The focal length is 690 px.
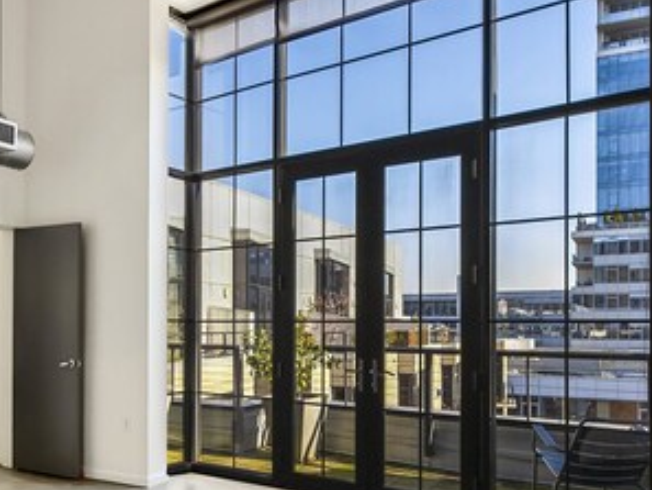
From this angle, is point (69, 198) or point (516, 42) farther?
point (69, 198)

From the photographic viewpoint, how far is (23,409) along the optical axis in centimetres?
555

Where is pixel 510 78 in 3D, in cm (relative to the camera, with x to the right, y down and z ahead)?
(114, -103, 473)

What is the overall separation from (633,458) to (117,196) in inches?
158

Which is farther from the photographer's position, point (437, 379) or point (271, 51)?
point (271, 51)

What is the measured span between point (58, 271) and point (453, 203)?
3144 mm

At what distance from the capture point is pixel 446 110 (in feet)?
16.1

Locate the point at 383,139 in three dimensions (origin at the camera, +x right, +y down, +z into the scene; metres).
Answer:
(0.38, -0.72, 5.10)

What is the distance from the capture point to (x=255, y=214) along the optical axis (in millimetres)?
5617

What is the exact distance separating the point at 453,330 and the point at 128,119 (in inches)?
117

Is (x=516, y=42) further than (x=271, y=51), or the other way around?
(x=271, y=51)

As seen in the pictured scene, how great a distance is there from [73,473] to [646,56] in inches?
193

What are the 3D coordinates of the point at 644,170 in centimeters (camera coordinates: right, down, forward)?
(176, -39, 421)

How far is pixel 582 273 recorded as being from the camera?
4277 mm

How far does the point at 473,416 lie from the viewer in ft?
14.6

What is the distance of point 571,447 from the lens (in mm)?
4198

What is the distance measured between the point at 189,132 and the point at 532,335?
331 centimetres

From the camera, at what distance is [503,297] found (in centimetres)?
451

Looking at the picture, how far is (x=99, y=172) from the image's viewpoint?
5.51 metres

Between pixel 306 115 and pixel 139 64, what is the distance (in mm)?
1359

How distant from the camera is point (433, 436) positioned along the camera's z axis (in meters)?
4.63
